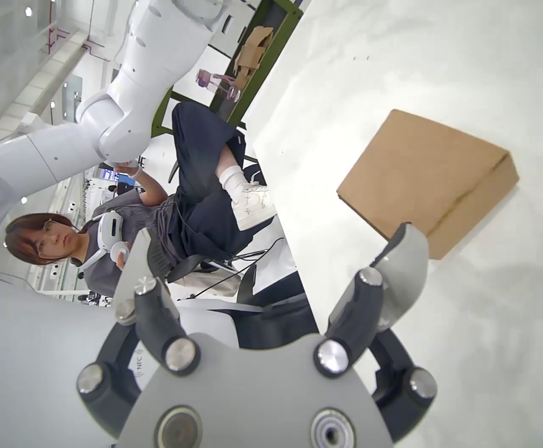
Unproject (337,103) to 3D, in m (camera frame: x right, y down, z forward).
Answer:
(0.108, -0.164, 0.290)

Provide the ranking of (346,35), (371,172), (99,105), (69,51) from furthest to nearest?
(69,51) → (99,105) → (346,35) → (371,172)

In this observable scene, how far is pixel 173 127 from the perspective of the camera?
64.3 cm

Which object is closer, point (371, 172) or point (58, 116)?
point (371, 172)

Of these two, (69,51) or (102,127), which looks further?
(69,51)

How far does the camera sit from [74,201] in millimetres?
4405

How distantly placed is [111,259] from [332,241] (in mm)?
771

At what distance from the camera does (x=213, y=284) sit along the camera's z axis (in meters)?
0.900

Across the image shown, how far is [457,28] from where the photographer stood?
0.568 ft

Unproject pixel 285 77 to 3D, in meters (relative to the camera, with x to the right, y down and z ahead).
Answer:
(0.042, -0.277, 0.397)

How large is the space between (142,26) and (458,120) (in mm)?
402

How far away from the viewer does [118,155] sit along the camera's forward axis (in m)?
0.390

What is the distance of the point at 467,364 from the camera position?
0.493 feet

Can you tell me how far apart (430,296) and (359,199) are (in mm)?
122

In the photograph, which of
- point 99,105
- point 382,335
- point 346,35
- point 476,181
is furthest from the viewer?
point 99,105

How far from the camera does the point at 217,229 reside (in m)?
0.689

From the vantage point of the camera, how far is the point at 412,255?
80 millimetres

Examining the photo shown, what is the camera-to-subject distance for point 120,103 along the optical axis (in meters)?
0.337

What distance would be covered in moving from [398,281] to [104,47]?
816.9 cm

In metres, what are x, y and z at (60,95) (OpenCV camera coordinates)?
(-5.112, -2.987, 4.558)

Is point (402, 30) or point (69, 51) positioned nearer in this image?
point (402, 30)

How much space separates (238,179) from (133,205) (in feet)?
1.711

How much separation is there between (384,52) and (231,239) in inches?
24.18
